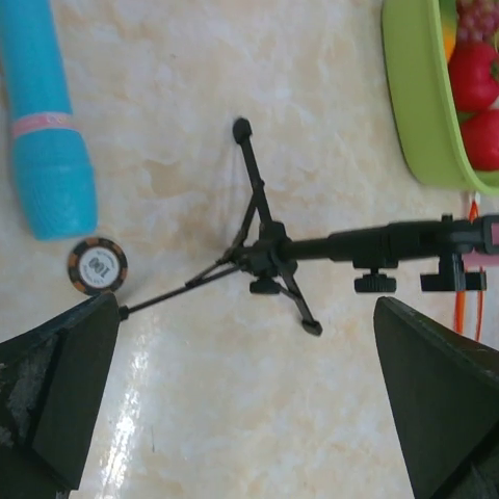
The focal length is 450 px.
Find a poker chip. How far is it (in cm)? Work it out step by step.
Pixel: (96, 262)
Opposite edges: (68, 266), (127, 266)
Size in pixels = 127 - 68 = 59 px
Physical size ≈ 3.9 cm
Distance from the camera = focal length * physical size / size in pixels = 450 * 3.9 / 59 = 29.7 cm
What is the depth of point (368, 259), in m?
0.23
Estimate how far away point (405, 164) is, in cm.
50.9
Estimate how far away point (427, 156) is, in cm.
47.4
